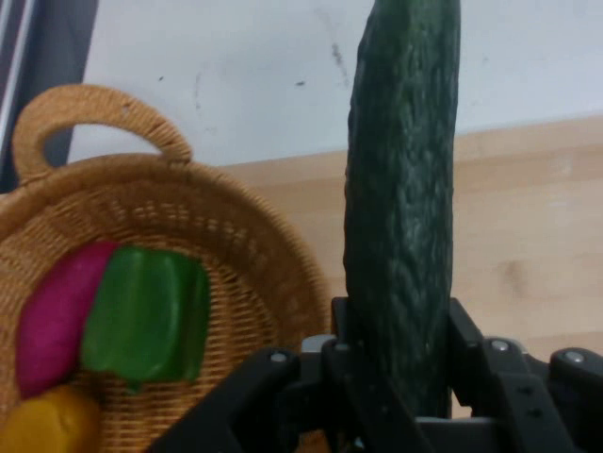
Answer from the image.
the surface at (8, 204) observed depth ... 345 mm.
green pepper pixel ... (145, 321)
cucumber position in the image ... (403, 216)
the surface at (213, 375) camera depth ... 357 mm.
